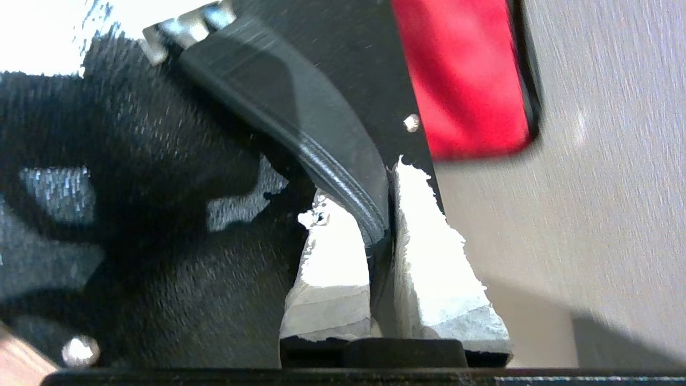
Is the surface at (530,267) or the surface at (657,46) the nearer one? the surface at (657,46)
How far would I have to move to get from the surface at (526,223) to the surface at (530,267) in a straight line? (in inches) No need to be exact. Spell it out. two inches
Checking: how far is the surface at (526,223) from my camera right now? (in inches) No need to be exact. Spell it out. thirteen inches
Determine whether the surface at (660,33) or the surface at (593,356) is closer to the camera. the surface at (660,33)
The surface at (577,314) — depth? (in inches) No need to be exact. Spell it out. thirteen inches
If you stretched a string from the surface at (577,314) straight to the surface at (593,356), how long would it be? (in inches) No need to be exact. Spell it out. two inches
what depth is the surface at (611,358) at
(in inches) No need to be exact. Spell it out. thirteen inches
